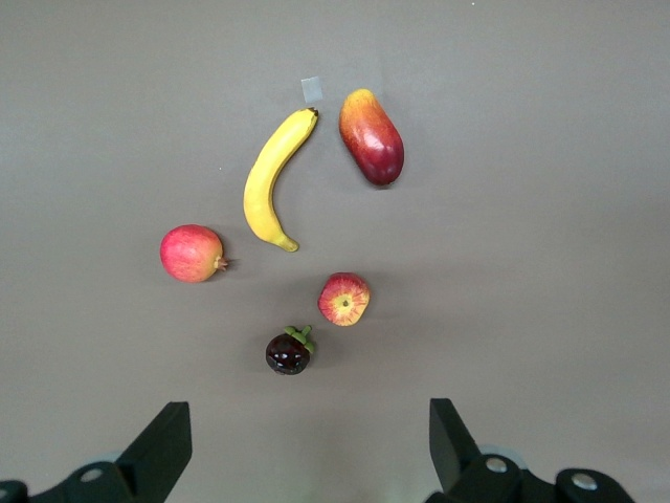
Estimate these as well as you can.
[INFO] L/R offset from the fingertips to the apple at pixel (344, 299) (inches; positive means right): +0.7
[INFO] forward gap from the fingertips along the tool axis to the apple at pixel (344, 299) (inches): 14.1
